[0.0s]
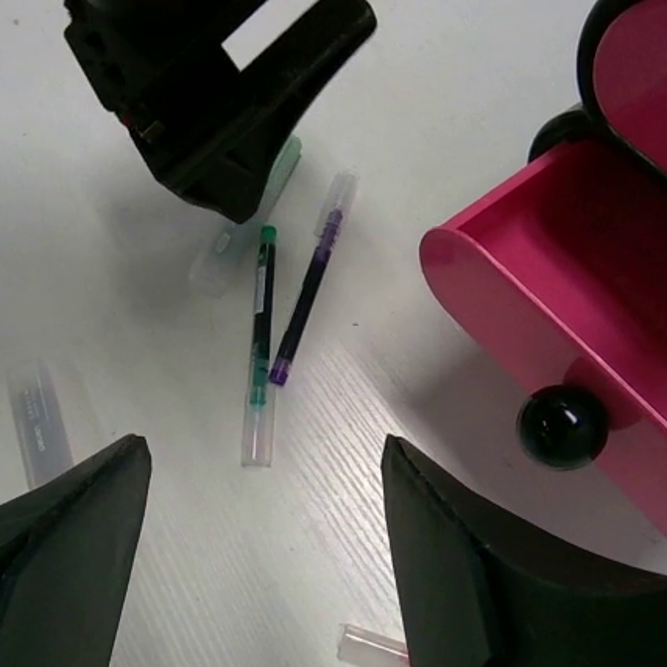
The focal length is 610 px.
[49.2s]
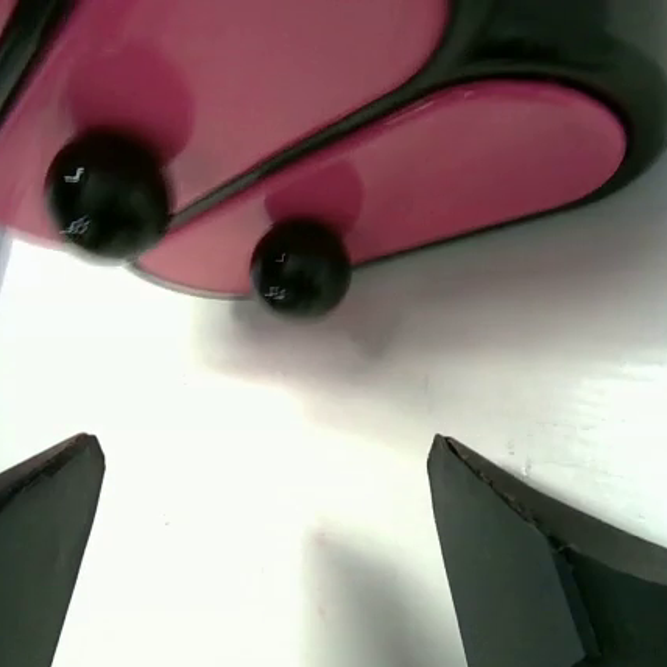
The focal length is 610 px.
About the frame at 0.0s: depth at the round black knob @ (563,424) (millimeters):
209
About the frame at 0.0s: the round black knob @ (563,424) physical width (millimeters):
29
